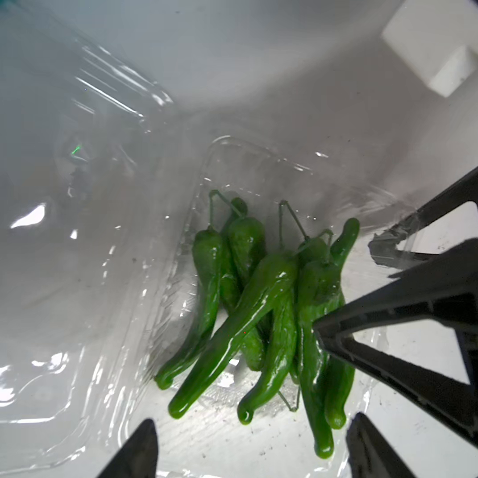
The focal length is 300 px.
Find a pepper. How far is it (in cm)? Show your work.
Position in the image: (274, 276)
Edges: (195, 400), (290, 253)
Size in pixels = √((290 − 195)² + (400 − 253)²) = 175 px
Physical size ≈ 9.6 cm
Depth = focal length × physical size / size in pixels = 300 × 9.6 / 175 = 16.5 cm
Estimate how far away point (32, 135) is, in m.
0.18
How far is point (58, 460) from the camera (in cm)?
19.4
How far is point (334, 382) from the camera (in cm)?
16.7
